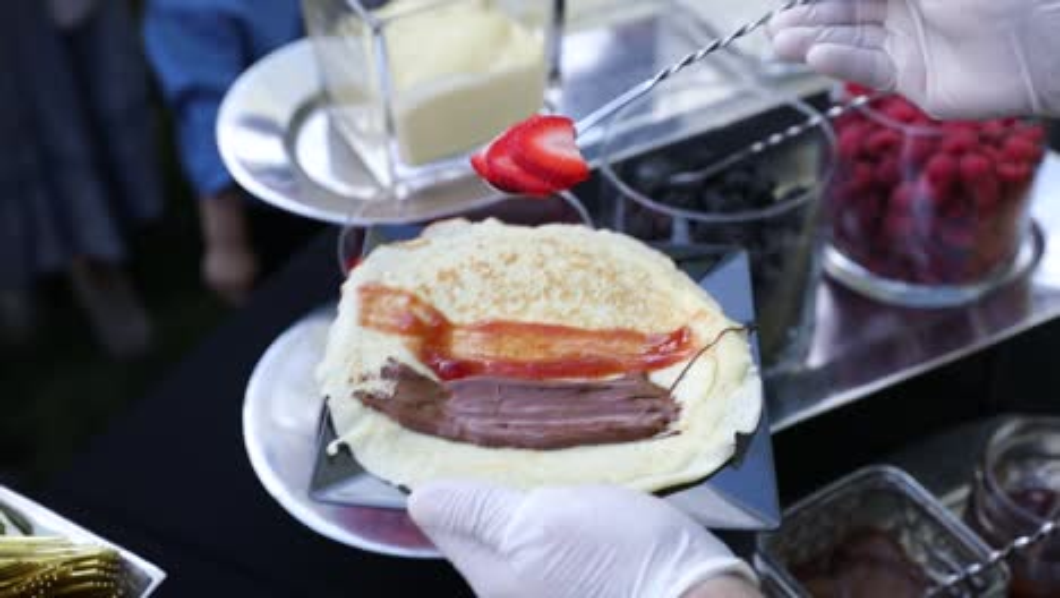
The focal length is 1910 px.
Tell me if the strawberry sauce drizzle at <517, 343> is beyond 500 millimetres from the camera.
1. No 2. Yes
2
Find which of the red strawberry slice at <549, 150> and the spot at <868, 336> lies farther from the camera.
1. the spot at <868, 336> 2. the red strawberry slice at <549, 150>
1
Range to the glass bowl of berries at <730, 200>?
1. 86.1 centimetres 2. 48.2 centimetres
1
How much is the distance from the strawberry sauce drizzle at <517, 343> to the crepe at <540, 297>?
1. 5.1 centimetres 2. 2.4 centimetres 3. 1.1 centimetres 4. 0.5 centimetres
2
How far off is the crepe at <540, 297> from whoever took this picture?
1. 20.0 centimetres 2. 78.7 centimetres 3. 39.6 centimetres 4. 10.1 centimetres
2
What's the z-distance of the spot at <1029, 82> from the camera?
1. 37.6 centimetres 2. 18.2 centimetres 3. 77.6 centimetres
3
